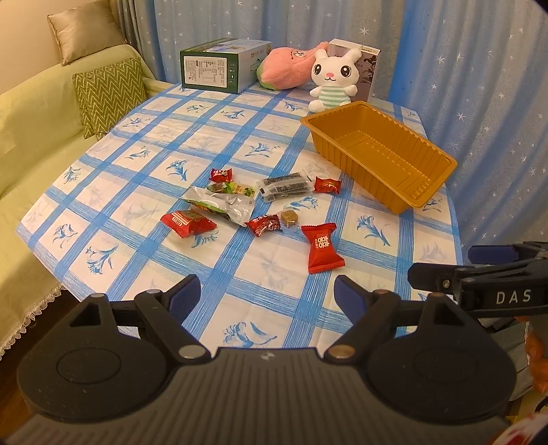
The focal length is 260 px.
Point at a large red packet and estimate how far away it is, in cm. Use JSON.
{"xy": [322, 257], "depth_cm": 32.3}
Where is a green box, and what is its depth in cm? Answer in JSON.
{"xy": [223, 65], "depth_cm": 62.3}
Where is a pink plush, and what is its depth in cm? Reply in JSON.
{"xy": [286, 68], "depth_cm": 63.3}
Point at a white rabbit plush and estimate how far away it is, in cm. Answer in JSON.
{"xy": [335, 76], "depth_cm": 53.4}
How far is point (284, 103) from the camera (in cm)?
64.6
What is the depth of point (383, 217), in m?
0.40
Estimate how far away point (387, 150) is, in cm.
51.8
